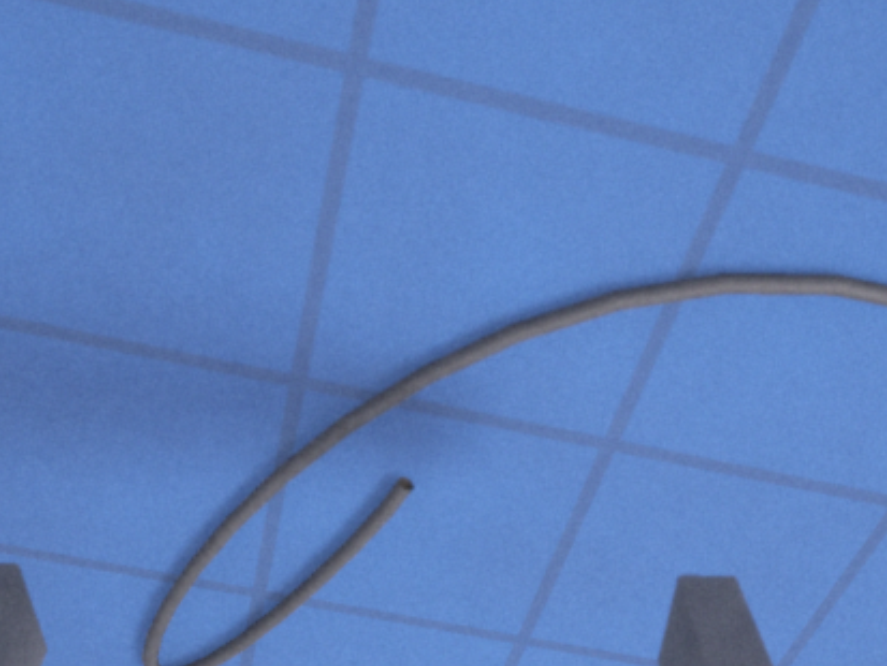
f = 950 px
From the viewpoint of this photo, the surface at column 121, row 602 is 7.4 inches away.
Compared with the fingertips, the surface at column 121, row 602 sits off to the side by 2.0 inches to the left.
